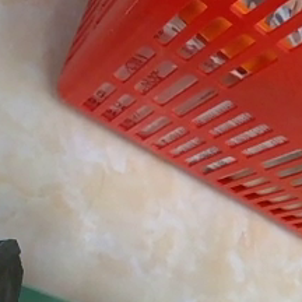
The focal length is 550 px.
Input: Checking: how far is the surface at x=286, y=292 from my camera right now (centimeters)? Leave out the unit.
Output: 44.9
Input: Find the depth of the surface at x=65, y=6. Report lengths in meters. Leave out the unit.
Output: 0.414
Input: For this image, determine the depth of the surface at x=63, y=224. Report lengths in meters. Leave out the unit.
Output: 0.355
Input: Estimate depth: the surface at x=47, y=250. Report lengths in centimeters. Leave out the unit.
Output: 34.2
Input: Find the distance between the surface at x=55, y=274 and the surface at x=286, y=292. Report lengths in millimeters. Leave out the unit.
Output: 209
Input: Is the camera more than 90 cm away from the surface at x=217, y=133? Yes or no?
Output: No.
